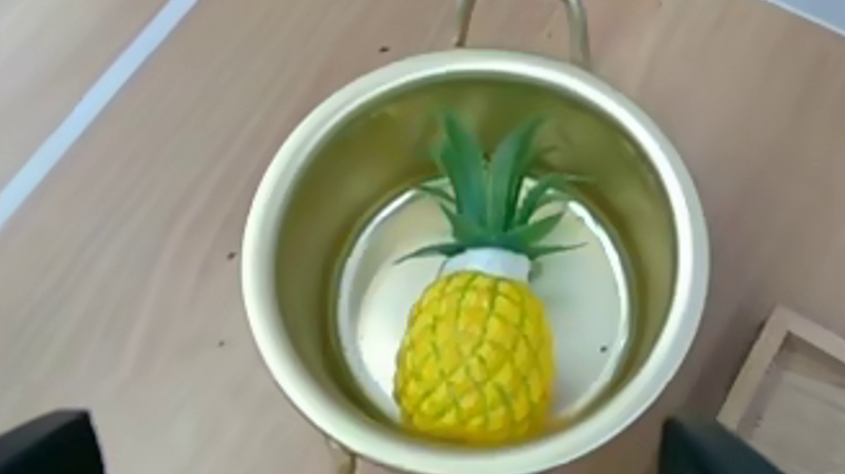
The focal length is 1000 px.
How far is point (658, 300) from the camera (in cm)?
37.0
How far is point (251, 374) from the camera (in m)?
0.412
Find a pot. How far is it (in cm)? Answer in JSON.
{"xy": [336, 220], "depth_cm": 41.1}
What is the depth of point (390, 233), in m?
0.430
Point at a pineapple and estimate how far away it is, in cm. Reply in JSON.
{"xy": [477, 349], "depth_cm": 35.3}
